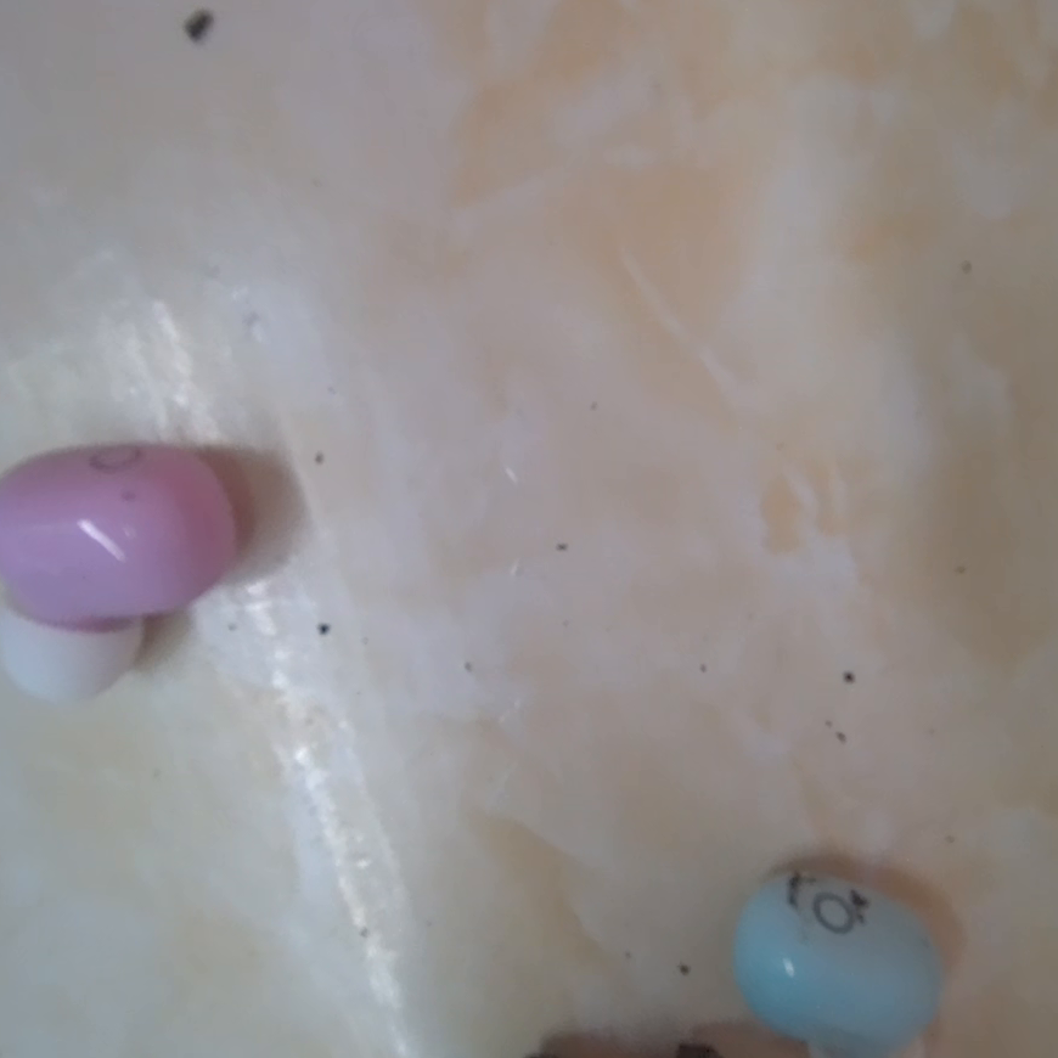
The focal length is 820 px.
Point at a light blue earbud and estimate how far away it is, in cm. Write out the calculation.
Location: (833, 955)
Opposite edges: (792, 1036), (913, 913)
Size in pixels = sqrt((913 - 792)**2 + (1036 - 913)**2) = 173 px
True size ~ 1.7 cm
Distance = focal length * true size / size in pixels = 820 * 1.7 / 173 = 8.1 cm
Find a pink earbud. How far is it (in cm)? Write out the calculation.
Location: (103, 524)
Opposite edges: (94, 447), (130, 666)
Size in pixels = sqrt((130 - 94)**2 + (666 - 447)**2) = 222 px
True size ~ 2.1 cm
Distance = focal length * true size / size in pixels = 820 * 2.1 / 222 = 7.8 cm
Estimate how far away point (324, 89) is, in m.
0.078
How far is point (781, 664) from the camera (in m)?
0.088
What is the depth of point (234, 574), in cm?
8.6
